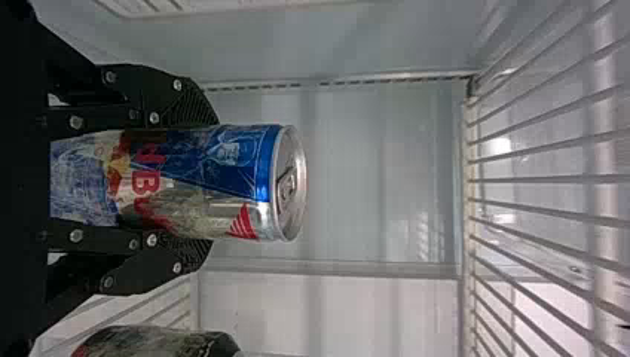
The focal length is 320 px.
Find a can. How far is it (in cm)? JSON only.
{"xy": [208, 182], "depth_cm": 12.8}
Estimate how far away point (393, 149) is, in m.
0.33
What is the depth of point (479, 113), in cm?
27.4
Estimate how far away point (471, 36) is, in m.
0.22
